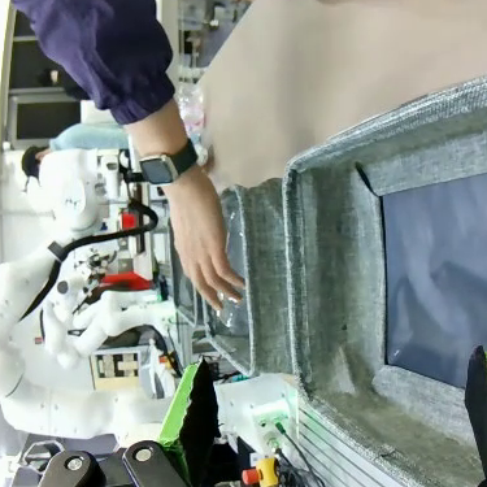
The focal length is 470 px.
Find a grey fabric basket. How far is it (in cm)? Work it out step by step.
Position in the image: (257, 349)
Endpoints: (239, 188), (249, 376)
Apparent span = √((249 - 239)² + (376 - 188)²) = 188 px
Actual span ≈ 21.7 cm
Depth = focal length × actual span / apparent span = 470 × 21.7 / 188 = 54.2 cm
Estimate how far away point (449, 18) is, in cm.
30.0
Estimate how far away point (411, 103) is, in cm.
24.1
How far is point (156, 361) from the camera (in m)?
2.843
